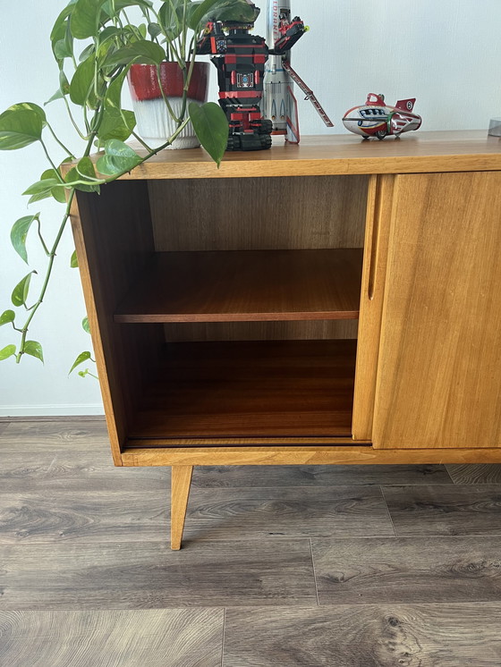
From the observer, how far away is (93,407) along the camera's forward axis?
1.44 metres

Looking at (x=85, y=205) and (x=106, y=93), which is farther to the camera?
(x=85, y=205)

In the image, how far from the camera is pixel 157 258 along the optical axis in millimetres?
1120

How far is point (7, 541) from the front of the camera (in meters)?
1.03

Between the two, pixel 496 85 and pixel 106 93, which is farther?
pixel 496 85

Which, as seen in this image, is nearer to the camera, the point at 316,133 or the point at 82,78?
the point at 82,78

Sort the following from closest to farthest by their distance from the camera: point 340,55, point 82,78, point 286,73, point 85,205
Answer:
point 82,78 < point 85,205 < point 286,73 < point 340,55

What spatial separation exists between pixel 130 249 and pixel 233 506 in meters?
0.59

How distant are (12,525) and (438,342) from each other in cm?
94

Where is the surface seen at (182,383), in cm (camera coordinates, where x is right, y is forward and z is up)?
(-14, 107, -11)

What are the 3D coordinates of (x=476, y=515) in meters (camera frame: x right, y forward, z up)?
(0.48, 1.06, -0.38)

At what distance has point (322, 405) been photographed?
97 centimetres

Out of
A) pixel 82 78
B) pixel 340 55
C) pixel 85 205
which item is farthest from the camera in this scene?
pixel 340 55

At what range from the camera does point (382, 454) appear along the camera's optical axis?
0.88m

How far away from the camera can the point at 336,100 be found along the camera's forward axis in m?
1.11

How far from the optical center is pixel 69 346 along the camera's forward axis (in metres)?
1.38

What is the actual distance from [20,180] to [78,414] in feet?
2.14

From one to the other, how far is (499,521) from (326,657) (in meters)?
0.48

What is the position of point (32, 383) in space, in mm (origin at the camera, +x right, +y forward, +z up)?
(-615, 1421, -140)

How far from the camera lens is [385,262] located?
0.75 meters

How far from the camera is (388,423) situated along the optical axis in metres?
0.85

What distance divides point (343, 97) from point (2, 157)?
793 mm

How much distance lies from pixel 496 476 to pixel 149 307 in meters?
0.90
